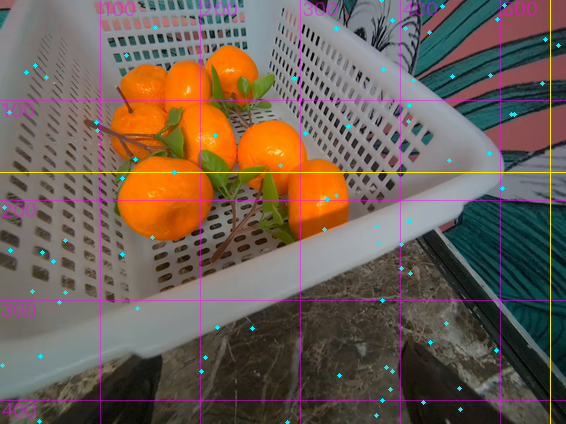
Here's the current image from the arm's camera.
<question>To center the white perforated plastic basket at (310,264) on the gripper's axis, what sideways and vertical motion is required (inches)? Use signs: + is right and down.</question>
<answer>(+0.5, -1.2)</answer>
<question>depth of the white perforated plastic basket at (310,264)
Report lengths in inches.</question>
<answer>3.8</answer>
